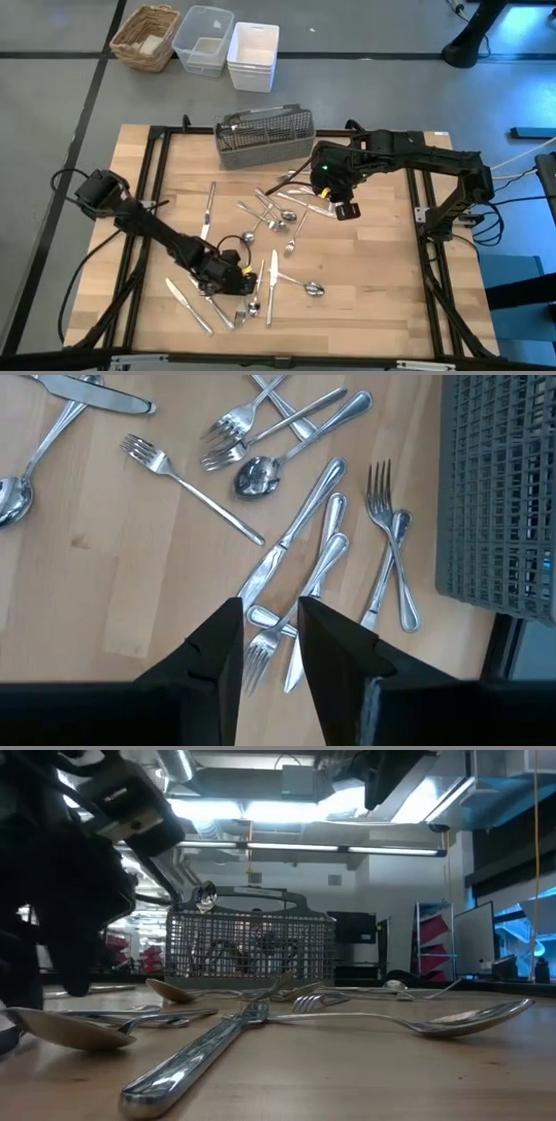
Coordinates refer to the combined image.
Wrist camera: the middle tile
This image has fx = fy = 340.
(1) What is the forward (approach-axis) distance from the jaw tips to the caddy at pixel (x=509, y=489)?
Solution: 0.188 meters
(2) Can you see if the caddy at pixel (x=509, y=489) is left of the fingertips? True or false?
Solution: false
